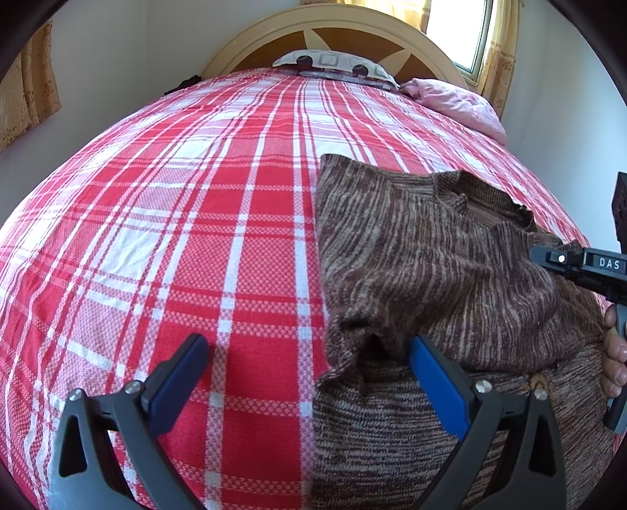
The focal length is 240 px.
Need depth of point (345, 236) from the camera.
14.3 centimeters

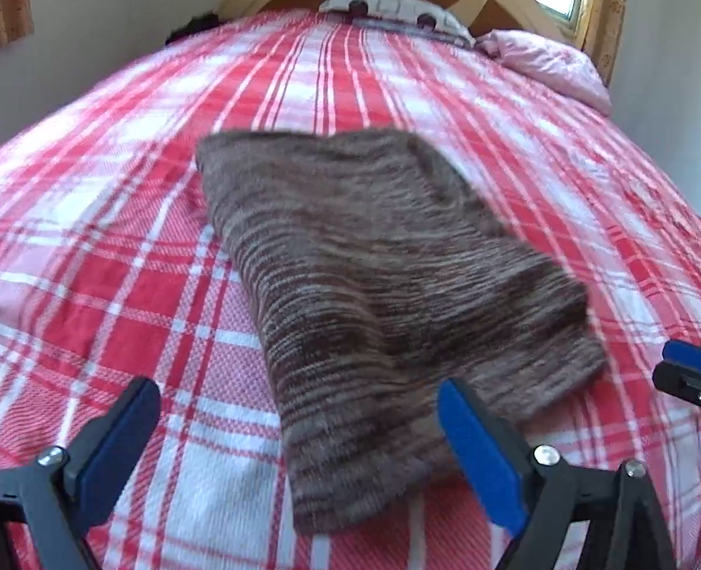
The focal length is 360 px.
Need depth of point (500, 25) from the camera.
128.7 centimeters

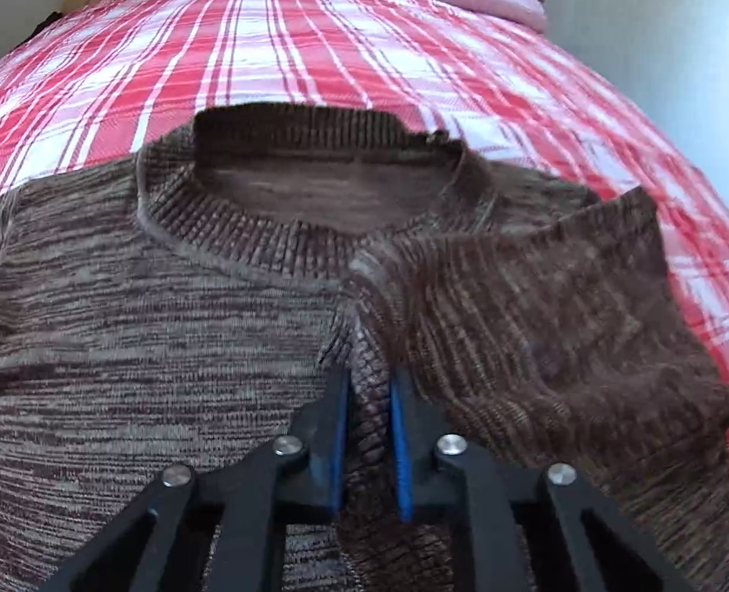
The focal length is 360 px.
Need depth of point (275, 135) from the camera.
17.6 centimeters

